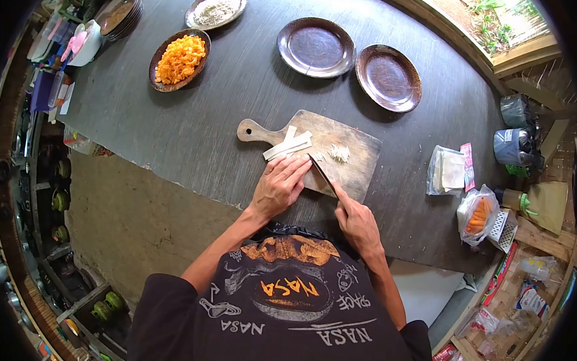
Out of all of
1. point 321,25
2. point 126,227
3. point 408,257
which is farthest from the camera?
point 126,227

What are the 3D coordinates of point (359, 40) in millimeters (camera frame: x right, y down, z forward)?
(191, -374, 412)

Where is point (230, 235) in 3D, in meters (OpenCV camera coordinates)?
(-0.119, 0.114, 0.388)

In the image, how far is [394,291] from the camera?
1.133ft

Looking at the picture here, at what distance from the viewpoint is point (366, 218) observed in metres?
0.375

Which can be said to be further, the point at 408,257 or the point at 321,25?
the point at 408,257

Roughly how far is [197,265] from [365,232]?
35.2 centimetres

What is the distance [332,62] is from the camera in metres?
0.410

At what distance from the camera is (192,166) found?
0.437 m

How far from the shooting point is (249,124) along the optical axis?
419 millimetres

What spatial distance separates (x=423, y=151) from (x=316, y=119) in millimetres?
315

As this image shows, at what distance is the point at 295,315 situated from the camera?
18.5 cm

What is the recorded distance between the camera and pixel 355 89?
42.8 cm

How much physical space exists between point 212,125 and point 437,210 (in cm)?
66.9

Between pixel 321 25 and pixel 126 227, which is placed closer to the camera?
pixel 321 25

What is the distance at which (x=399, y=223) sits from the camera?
1.533 feet

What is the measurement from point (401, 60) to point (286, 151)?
40.7 cm

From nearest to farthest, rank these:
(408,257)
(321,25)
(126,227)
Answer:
(321,25) < (408,257) < (126,227)

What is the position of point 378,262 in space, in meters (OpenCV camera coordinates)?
(0.187, 0.170, 0.357)

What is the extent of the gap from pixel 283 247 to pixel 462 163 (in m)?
0.565

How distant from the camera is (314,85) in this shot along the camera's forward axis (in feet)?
1.390

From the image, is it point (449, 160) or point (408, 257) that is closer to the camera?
point (449, 160)

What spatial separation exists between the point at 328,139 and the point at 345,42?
0.264 m
